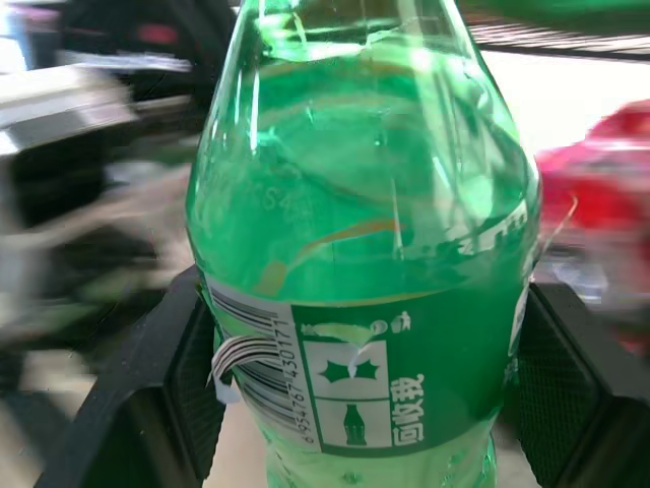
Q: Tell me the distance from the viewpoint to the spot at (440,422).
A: ~6.5 centimetres
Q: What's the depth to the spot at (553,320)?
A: ~6.9 centimetres
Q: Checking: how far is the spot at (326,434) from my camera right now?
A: ~6.5 centimetres
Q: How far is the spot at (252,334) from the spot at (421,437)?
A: ~3.2 centimetres
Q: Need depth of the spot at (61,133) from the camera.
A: ~10.5 centimetres
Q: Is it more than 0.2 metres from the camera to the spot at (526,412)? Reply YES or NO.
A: NO
